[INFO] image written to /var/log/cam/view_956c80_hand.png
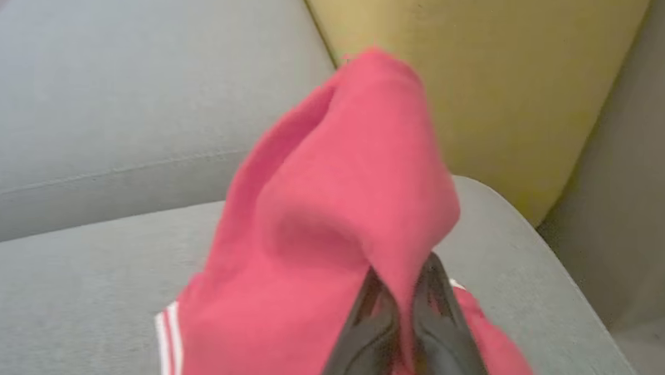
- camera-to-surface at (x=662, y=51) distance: 43.1 cm.
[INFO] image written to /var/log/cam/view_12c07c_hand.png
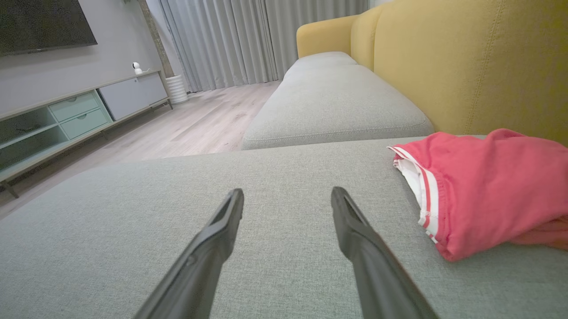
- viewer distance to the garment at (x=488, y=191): 19.0 cm.
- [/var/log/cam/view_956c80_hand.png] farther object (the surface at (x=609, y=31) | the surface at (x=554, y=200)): The surface at (x=554, y=200).
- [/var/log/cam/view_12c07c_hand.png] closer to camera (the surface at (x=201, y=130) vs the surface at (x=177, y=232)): The surface at (x=177, y=232).
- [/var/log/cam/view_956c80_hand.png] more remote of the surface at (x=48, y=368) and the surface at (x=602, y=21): The surface at (x=602, y=21).
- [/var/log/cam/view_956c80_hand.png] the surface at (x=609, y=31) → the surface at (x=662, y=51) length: 7.8 cm.
